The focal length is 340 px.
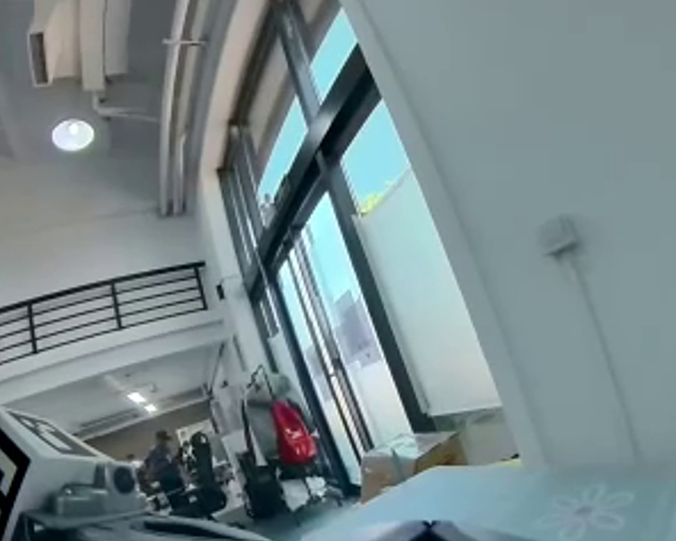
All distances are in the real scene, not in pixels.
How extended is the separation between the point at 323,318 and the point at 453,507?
7.255ft

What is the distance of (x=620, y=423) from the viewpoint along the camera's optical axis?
1.943 ft

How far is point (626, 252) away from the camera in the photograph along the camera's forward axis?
59.7 cm

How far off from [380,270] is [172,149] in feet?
13.211

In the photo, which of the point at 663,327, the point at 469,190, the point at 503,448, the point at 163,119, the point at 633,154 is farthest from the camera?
the point at 163,119

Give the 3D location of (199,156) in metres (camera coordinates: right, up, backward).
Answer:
(-1.872, 1.554, -4.815)

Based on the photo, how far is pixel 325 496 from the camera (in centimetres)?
280.3

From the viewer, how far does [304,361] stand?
3.253 meters

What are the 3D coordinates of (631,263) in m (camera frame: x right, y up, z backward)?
(0.626, 0.050, -0.588)

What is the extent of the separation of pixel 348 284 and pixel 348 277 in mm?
47

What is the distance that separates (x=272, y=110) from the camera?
11.946ft

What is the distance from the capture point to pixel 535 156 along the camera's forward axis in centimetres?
79.5

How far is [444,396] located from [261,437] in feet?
6.702

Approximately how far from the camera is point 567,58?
69.1 cm

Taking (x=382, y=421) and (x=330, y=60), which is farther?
(x=330, y=60)

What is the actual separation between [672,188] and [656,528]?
25.52 inches

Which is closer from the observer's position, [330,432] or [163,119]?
[330,432]

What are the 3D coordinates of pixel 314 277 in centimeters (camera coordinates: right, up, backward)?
(-18.7, -5.1, -278.0)

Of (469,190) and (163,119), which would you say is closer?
(469,190)

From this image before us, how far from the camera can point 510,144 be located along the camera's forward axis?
2.822ft

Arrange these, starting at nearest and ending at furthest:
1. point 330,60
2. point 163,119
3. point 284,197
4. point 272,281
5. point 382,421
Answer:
1. point 382,421
2. point 330,60
3. point 284,197
4. point 272,281
5. point 163,119

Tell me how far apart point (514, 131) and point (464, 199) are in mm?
250

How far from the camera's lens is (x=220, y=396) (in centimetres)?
473.7
